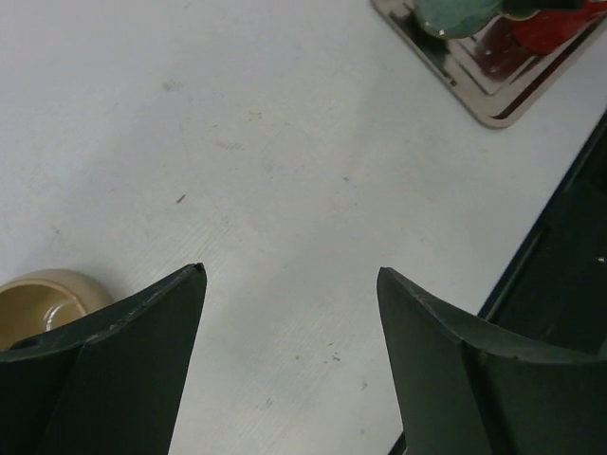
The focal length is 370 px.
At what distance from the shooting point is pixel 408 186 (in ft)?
1.453

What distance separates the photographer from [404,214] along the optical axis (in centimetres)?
43.7

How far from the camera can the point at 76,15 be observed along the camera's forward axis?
1.319ft

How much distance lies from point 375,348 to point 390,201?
0.167 m

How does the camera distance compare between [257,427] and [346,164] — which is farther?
[346,164]

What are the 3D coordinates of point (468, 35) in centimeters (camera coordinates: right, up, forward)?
(19.4, 22.8, 42.9)

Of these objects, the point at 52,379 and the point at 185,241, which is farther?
the point at 185,241

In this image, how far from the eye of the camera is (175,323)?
0.119m

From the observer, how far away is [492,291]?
44.5 cm

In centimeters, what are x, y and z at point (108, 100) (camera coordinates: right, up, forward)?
(-20.6, 14.0, 39.5)

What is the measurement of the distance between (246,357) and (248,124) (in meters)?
0.253

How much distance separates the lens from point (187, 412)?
0.366 meters

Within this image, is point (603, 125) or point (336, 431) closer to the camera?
point (336, 431)

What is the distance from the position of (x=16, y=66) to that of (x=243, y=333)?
36.3 centimetres

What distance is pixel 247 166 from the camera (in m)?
0.412

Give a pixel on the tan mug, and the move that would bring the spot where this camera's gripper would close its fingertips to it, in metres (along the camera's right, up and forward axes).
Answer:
(43, 299), offset (-0.217, -0.041, 0.168)

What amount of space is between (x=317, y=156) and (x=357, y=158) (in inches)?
1.88

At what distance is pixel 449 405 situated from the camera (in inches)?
3.02
